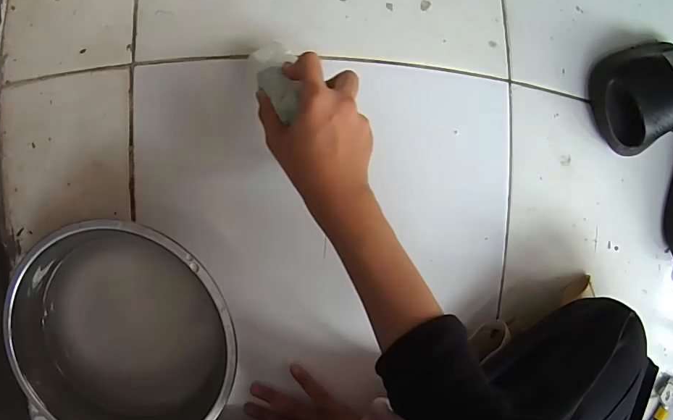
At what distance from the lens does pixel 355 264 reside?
322 mm

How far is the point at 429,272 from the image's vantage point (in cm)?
46.7

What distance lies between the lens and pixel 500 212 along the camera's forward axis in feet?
1.554

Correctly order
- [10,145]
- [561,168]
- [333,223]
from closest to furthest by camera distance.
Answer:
1. [333,223]
2. [10,145]
3. [561,168]

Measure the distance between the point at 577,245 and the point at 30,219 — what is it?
630mm

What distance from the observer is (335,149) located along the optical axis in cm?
33.1

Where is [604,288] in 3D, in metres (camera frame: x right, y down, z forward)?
(0.350, 0.079, 0.497)

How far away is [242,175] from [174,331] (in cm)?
17.1

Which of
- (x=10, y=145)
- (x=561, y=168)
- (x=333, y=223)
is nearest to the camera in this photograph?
(x=333, y=223)

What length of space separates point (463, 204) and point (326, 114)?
0.206 metres

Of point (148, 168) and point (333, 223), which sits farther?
point (148, 168)

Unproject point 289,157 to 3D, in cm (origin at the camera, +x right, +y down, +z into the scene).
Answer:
(-3.6, -4.1, 34.6)

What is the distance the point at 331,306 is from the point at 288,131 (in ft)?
0.643

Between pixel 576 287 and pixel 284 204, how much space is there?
363 millimetres

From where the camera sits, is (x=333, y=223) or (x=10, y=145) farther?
(x=10, y=145)

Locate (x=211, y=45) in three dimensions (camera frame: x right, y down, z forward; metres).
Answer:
(-0.117, -0.170, 0.419)

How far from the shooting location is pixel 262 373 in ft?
1.477

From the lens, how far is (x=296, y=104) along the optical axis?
1.137ft

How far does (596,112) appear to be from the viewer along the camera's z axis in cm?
47.2

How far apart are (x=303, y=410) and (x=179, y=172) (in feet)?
0.928

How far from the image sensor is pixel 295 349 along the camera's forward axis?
45.2cm

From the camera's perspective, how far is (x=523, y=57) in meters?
0.466
